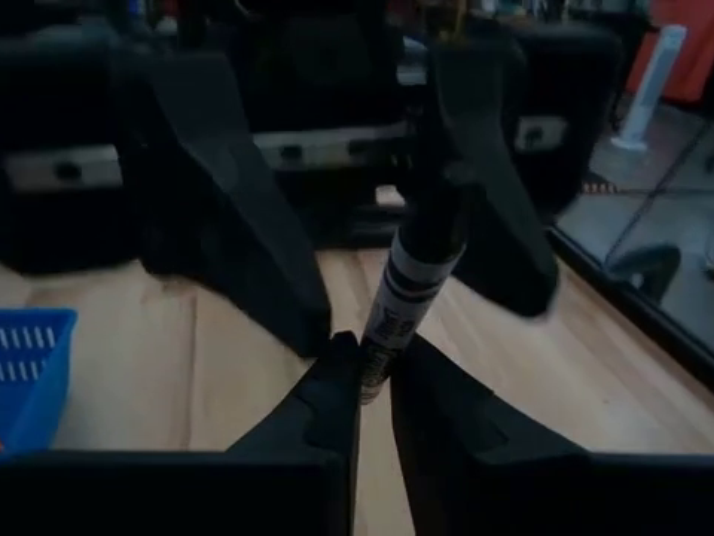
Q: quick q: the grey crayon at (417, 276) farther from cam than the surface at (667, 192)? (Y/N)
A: N
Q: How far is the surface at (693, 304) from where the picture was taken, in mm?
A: The camera is 2074 millimeters from the surface at (693, 304).
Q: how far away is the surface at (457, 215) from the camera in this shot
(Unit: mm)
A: 67 millimeters.
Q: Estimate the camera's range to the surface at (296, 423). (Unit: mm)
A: Close to 65 millimeters.
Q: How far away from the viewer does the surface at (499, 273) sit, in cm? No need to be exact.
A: Approximately 10 centimeters.
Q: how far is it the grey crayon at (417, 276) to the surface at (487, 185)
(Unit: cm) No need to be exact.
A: Around 4 centimeters, point to point.
